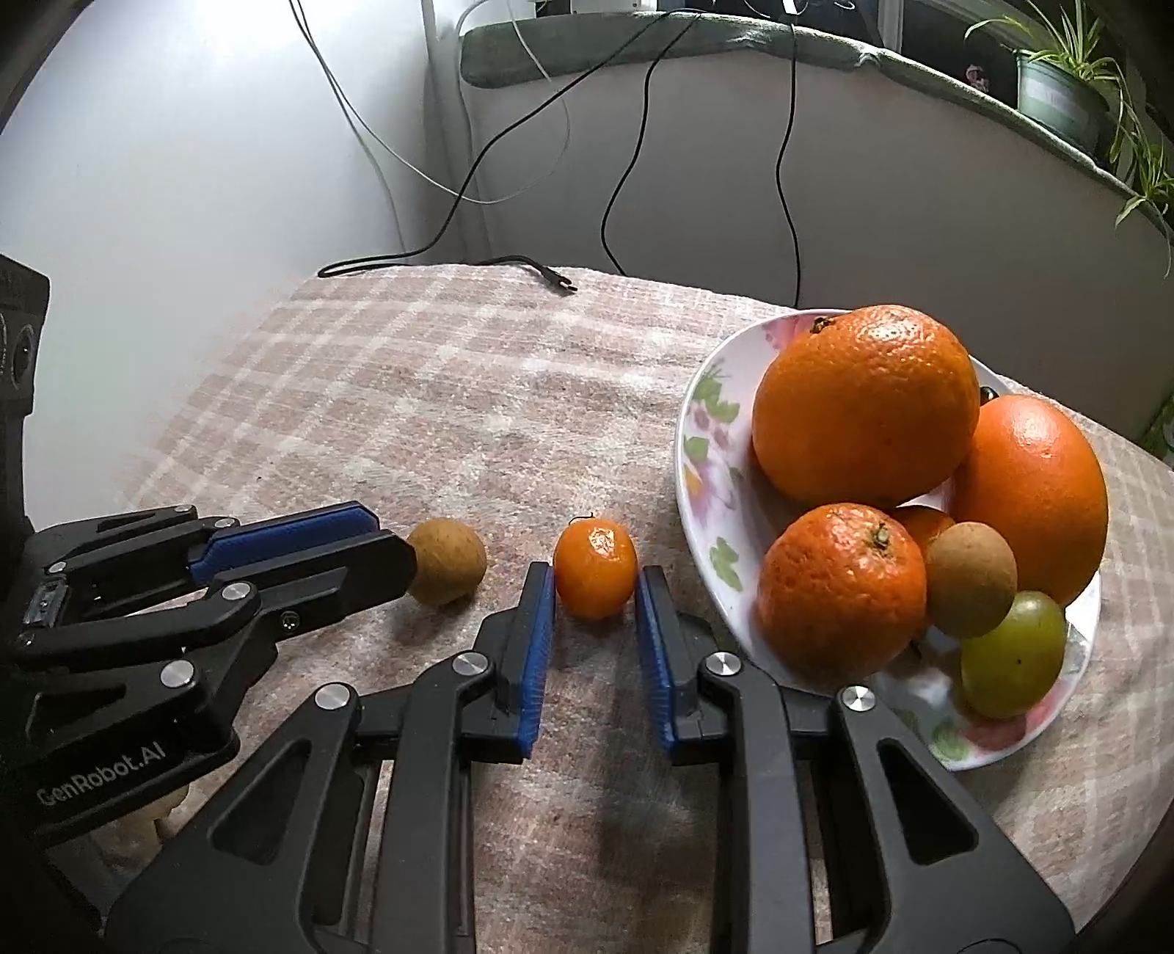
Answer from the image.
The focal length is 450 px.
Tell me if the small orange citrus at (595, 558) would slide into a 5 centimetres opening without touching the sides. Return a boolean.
True
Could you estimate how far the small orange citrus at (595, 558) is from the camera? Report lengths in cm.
~12 centimetres
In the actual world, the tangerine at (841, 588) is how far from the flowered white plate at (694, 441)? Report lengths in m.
~0.06 metres
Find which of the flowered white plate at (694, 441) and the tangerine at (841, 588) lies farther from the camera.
The flowered white plate
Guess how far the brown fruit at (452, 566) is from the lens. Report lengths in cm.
~12 centimetres
